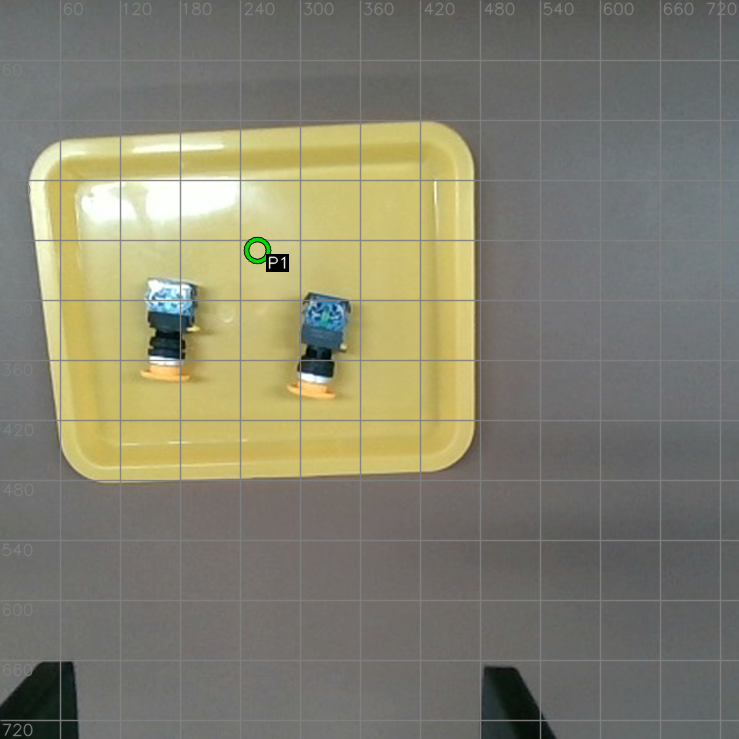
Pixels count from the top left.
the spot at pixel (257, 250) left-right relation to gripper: left
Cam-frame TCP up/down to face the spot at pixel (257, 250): up
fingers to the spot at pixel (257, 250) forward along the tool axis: 40.9 cm
